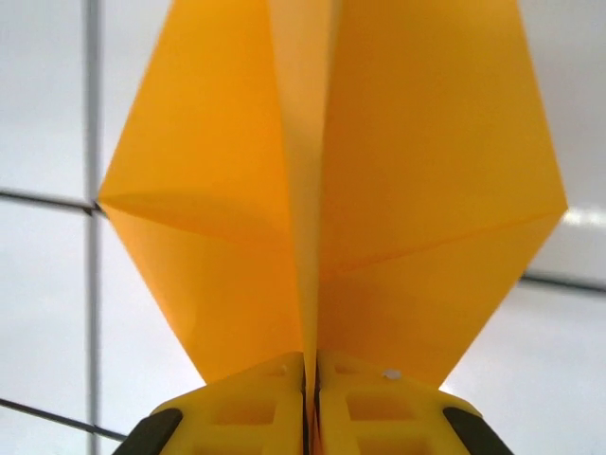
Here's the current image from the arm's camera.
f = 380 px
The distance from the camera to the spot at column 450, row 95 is 9.3 cm.
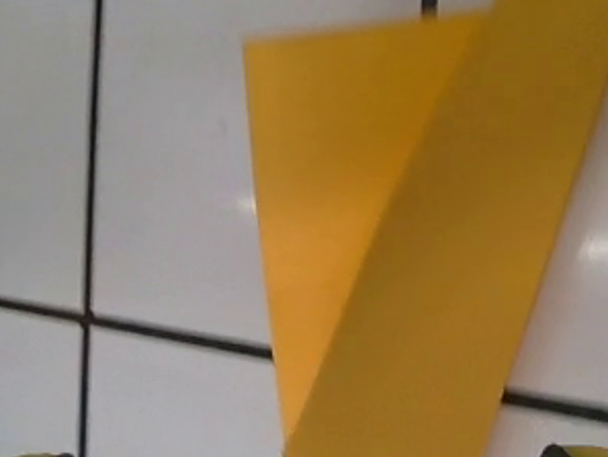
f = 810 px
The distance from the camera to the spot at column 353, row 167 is 18.6 cm.
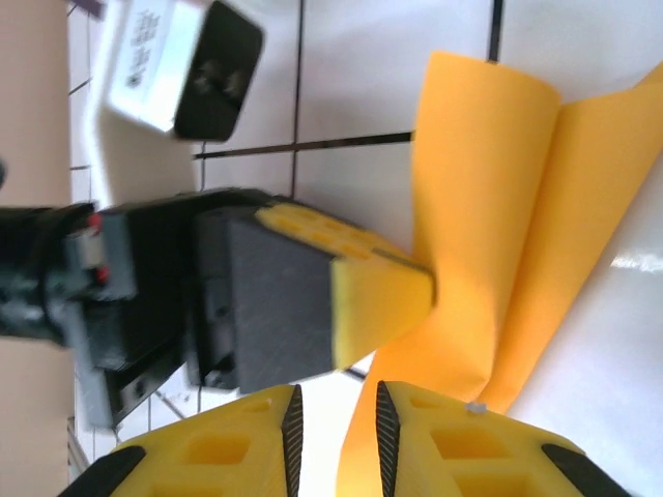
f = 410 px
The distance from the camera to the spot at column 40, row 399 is 61.4 cm.
